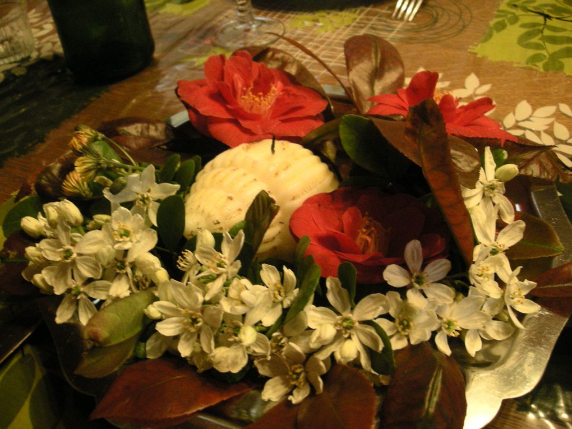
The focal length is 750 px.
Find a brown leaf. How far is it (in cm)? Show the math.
Pixel: (441, 171)
Edges: (419, 104), (470, 260)
Span in the image = √((470 − 419)² + (260 − 104)²) = 164 px
Physical span ≈ 6.8 cm
Depth = focal length × physical span / span in the image = 750 × 6.8 / 164 = 31.1 cm
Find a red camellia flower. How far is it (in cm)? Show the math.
Pixel: (367, 230)
Edges: (290, 228), (448, 231)
Span in the image = √((448 − 290)² + (231 − 228)²) = 158 px
Physical span ≈ 7.2 cm
Depth = focal length × physical span / span in the image = 750 × 7.2 / 158 = 34.2 cm
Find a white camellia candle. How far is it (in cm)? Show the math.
Pixel: (248, 181)
Edges: (186, 208), (329, 170)
Span in the image = √((329 − 186)² + (208 − 170)²) = 148 px
Physical span ≈ 7.4 cm
Depth = focal length × physical span / span in the image = 750 × 7.4 / 148 = 37.5 cm
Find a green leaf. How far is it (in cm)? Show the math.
Pixel: (114, 334)
Edges: (84, 376), (145, 290)
Span in the image = √((145 − 84)² + (376 − 290)²) = 105 px
Physical span ≈ 4.3 cm
Depth = focal length × physical span / span in the image = 750 × 4.3 / 105 = 30.7 cm
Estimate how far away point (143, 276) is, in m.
0.329
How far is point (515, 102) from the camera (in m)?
0.558
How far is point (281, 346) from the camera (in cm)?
31.0
